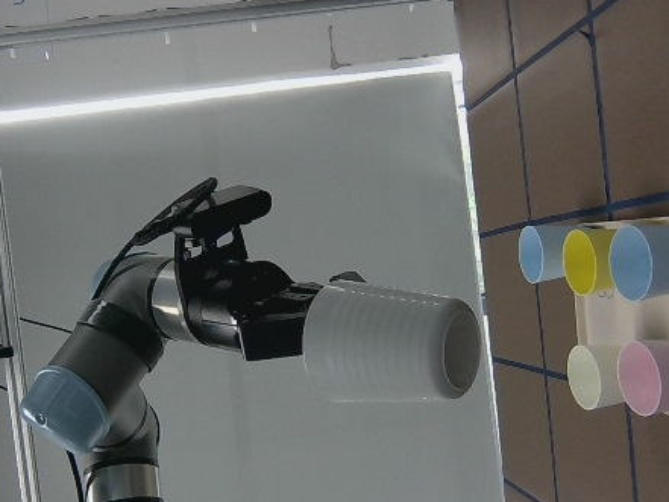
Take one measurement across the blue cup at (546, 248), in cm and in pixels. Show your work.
True size: about 6.9 cm
Edges: (546, 226), (546, 279)
Size in the image = 279 - 226 = 53 px
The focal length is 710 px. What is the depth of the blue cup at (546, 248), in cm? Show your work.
Distance = focal length * true size / size in the image = 710 * 6.9 / 53 = 92.4 cm
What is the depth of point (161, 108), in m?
1.739
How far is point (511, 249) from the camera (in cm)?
121.4
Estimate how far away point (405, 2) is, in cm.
138.1
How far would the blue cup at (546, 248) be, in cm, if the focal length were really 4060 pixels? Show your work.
Distance = focal length * true size / size in the image = 4060 * 6.9 / 53 = 528.6 cm
